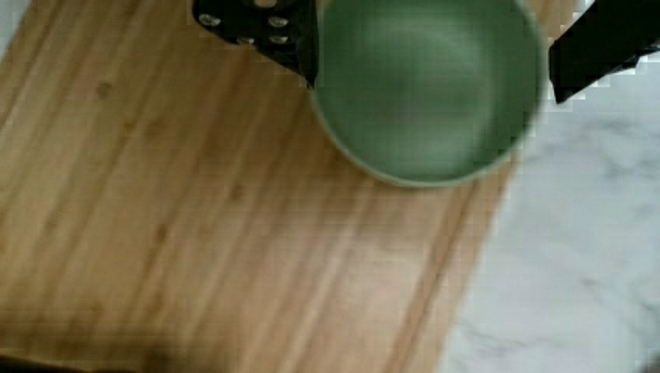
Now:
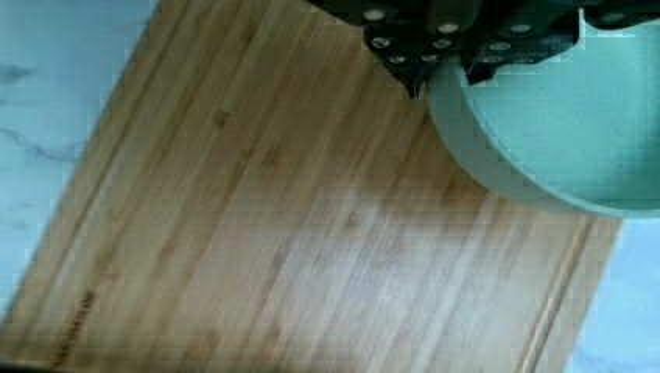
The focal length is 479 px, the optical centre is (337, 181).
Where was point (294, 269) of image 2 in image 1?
[178, 242]
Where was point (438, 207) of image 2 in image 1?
[320, 182]
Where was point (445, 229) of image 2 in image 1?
[328, 204]
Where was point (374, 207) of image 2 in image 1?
[257, 182]
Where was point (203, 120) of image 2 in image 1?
[87, 92]
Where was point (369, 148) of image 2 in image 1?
[255, 122]
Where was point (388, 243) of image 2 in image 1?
[271, 217]
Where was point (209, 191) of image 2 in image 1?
[93, 164]
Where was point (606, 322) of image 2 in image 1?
[491, 296]
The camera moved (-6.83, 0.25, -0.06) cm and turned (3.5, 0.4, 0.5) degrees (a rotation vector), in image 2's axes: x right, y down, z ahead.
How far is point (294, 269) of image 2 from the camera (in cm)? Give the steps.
Match in image 1: (178, 242)
Lens distortion: small
Corrected for the turn = (178, 242) rotated by (-3.5, -0.4, -0.5) degrees = (173, 274)
Shift in x = 173 - 294 = -121 px
Pixels from centre = 173 - 337 = -164 px
Depth = (focal length * move right - pixels from centre * move ahead) / shift = (479 * (-6.83) - (-164) * (-0.06)) / (-121) = (-3271.57 - 9.84) / (-121) = -3281.41 / (-121) = 27.1 cm
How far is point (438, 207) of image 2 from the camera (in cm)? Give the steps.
Match in image 1: (320, 182)
Lens distortion: small
Corrected for the turn = (320, 182) rotated by (-3.5, -0.4, -0.5) degrees = (317, 211)
Shift in x = 317 - 438 = -121 px
Pixels from centre = 317 - 337 = -20 px
Depth = (focal length * move right - pixels from centre * move ahead) / shift = (479 * (-6.83) - (-20) * (-0.06)) / (-121) = (-3271.57 - 1.2) / (-121) = -3272.77 / (-121) = 27.0 cm
